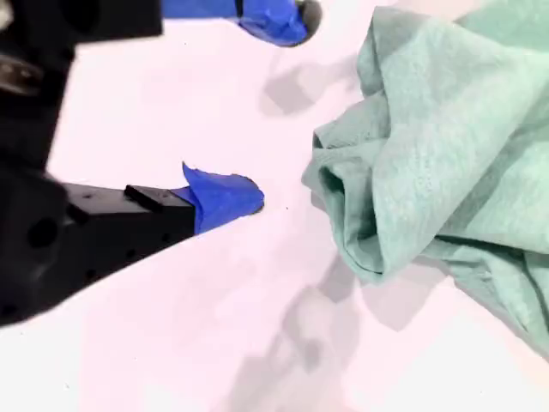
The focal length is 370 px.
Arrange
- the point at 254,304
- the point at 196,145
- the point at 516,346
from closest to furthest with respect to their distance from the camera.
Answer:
1. the point at 516,346
2. the point at 254,304
3. the point at 196,145

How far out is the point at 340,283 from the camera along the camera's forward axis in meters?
0.191

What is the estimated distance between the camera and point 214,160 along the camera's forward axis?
0.907ft

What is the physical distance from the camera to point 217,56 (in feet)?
1.018

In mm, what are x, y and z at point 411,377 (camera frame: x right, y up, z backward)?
(50, -84, -161)

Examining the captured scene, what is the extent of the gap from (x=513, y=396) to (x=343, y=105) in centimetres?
17.2

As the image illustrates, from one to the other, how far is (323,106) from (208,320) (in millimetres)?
165

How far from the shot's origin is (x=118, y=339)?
28.1cm

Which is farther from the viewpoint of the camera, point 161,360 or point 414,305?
point 161,360

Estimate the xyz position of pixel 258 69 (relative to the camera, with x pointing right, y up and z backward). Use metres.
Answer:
(-0.026, 0.105, -0.275)

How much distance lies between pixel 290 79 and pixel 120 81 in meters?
0.236

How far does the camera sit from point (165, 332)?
25.4 centimetres

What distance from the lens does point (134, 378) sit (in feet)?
0.847

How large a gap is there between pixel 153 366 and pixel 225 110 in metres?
0.205

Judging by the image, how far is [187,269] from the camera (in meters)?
0.260

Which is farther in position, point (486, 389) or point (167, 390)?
point (167, 390)

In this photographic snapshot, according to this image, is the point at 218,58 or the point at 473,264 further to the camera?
the point at 218,58

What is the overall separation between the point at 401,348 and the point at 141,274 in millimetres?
207

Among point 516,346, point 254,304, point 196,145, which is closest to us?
point 516,346

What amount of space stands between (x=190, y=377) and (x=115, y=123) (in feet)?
0.921

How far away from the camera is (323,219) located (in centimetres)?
20.7

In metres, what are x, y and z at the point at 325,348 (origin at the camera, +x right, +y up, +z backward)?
(0.016, -0.083, -0.186)

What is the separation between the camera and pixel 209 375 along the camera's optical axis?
22.2cm
